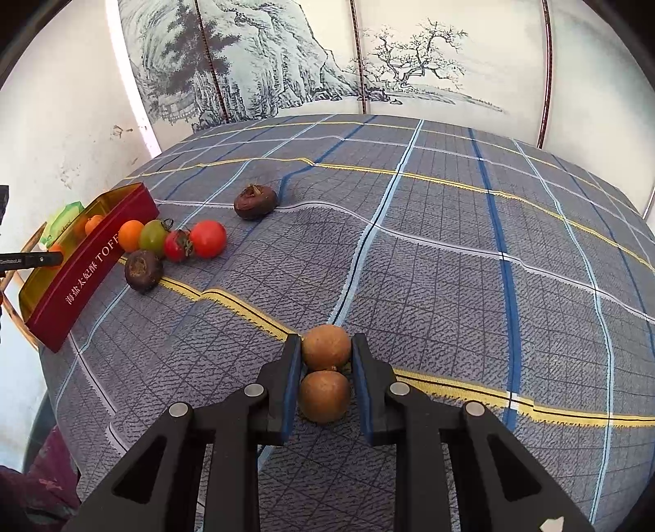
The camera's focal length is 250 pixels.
How far does the camera sit from the small brown fruit at (327, 347)?
10.8cm
Which of these is closer to the viewer: the dark fruit at (143, 271) or pixel (296, 458)?
pixel (296, 458)
Tell me the distance from the viewpoint to pixel (501, 158).
28.9cm
Report the depth difference of pixel (419, 178) with respect to pixel (299, 390).
14.5cm
Camera-to-green tomato at (153, 237) range?
18.7cm
